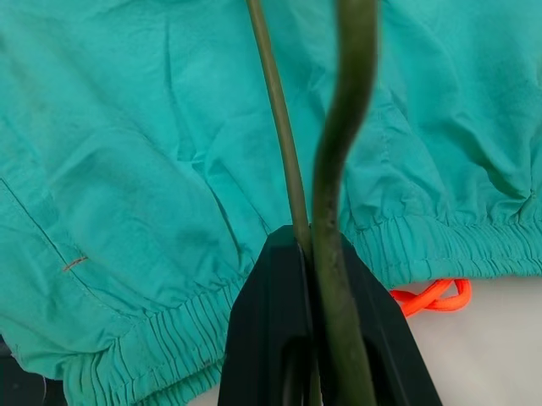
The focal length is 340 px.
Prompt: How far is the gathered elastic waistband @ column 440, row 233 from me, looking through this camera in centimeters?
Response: around 11.7 centimeters

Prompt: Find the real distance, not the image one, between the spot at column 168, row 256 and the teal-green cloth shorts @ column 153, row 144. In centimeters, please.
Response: around 4.7 centimeters

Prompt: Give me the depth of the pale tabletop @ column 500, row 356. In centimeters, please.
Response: around 14.2 centimeters

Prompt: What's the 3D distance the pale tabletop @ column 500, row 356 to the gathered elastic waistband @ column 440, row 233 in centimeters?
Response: around 7.2 centimeters

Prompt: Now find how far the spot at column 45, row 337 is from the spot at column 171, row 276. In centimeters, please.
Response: around 4.7 centimeters

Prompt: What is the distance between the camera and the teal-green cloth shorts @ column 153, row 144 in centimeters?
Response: around 13.2 centimeters

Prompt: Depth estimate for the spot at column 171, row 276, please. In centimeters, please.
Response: around 11.3 centimeters

